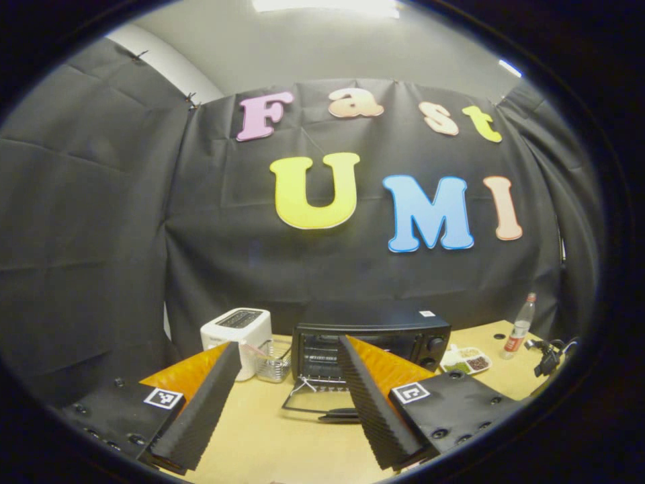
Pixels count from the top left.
The front-to-back separation from the spot at <397, 384> back to the spot at <226, 245> is 697 mm.
The camera is separated from the spot at <280, 133> by 856 mm.
As the crow flies, the spot at <280, 133> to the spot at <385, 223> is 642 mm.
Along the optical axis, the spot at <262, 122> is offset behind the spot at <413, 273> by 173 mm.
